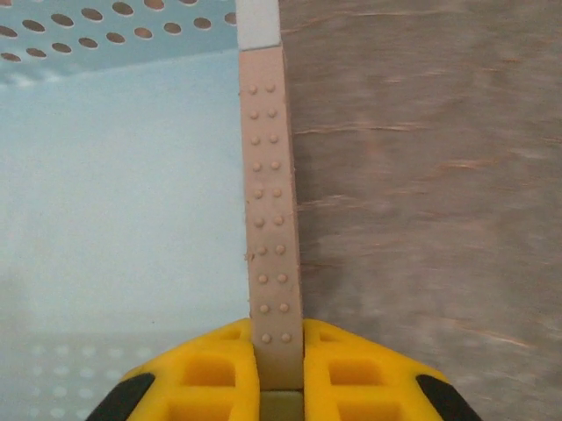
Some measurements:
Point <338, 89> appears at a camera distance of 0.188 m.
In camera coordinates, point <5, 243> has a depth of 0.185 m.
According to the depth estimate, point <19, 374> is 0.175 m from the camera.
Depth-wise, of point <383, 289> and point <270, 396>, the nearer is point <270, 396>.
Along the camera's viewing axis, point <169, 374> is 0.064 m out.
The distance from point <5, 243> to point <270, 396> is 0.187 m.
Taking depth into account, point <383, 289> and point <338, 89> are 0.109 m apart.
